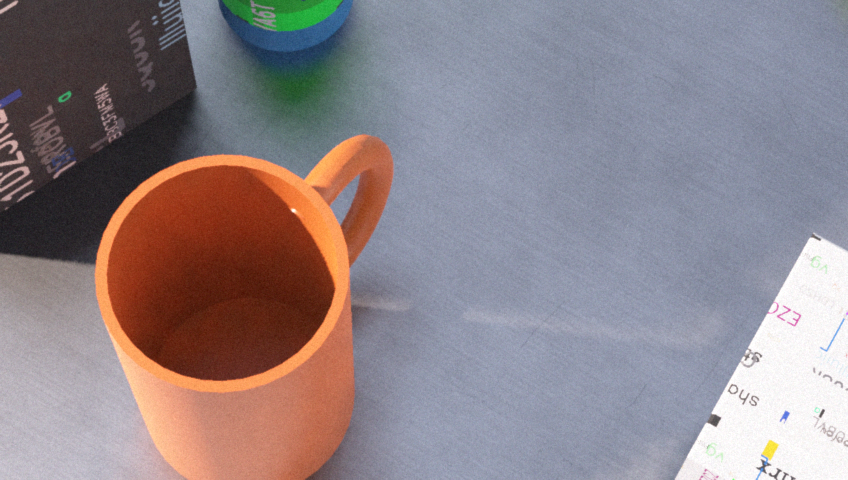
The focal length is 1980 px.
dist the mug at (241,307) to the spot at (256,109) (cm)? Approximately 7cm
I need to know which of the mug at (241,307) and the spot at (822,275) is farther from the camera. The mug at (241,307)
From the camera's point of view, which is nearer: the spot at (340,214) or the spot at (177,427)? The spot at (177,427)
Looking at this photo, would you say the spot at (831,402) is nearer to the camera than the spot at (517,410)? Yes
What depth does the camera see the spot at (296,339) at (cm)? Approximately 63cm
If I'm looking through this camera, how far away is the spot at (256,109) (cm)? Approximately 66cm
